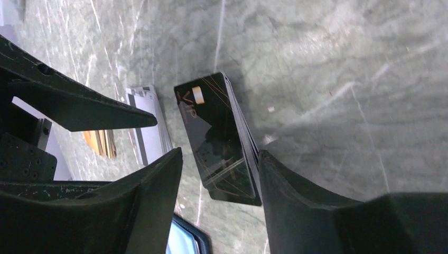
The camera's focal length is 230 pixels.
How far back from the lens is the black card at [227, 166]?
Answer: 161 millimeters
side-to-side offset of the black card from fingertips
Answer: Right 6 millimeters
